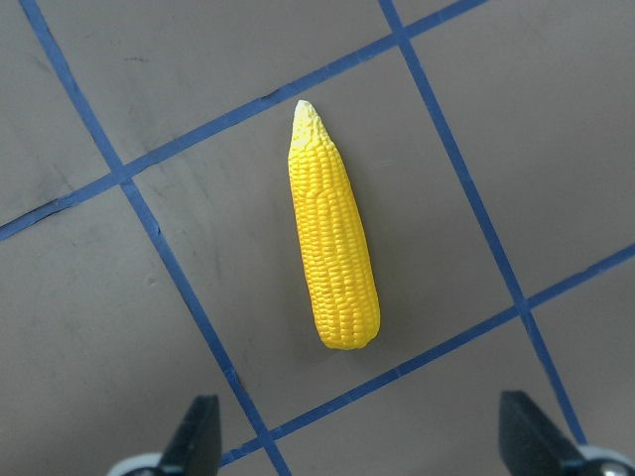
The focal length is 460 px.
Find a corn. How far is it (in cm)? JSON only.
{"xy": [338, 273], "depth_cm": 31.9}
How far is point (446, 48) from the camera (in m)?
0.356
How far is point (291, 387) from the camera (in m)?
0.374
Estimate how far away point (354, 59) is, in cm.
35.2
